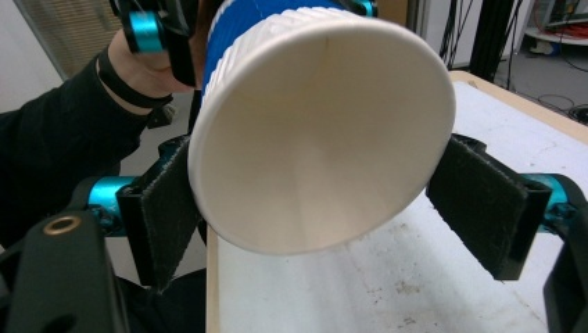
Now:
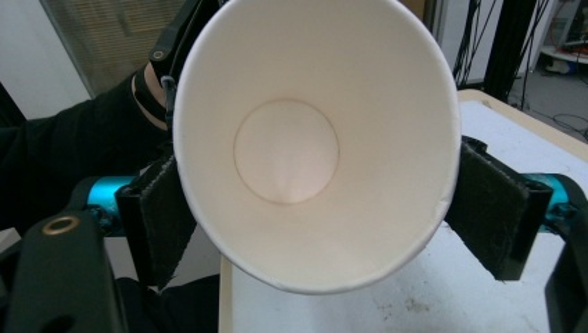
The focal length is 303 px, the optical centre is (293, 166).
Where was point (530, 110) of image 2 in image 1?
[516, 91]
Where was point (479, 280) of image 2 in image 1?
[468, 259]
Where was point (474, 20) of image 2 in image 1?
[459, 2]
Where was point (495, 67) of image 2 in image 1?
[481, 49]
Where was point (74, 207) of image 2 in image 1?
on the gripper
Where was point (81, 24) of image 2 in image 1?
[57, 20]
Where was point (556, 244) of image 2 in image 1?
hidden
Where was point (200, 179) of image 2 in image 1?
moved
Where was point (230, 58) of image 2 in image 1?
moved
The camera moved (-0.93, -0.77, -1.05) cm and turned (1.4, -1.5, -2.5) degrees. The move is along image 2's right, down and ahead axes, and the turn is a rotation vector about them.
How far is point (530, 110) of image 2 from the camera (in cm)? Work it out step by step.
In image 1: (516, 91)
Lens distortion: small
With the camera's turn undone = (516, 91) rotated by (-1.4, 1.5, 2.5) degrees = (530, 107)
Disparity in y = 107 - 110 = -3 px, too small to triangulate
Estimated depth: about 203.2 cm
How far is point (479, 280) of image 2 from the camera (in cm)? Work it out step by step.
In image 1: (468, 259)
Lens distortion: small
With the camera's turn undone = (468, 259) rotated by (-1.4, 1.5, 2.5) degrees = (476, 277)
Disparity in x = 476 - 479 = -3 px, too small to triangulate
Estimated depth: about 29.9 cm
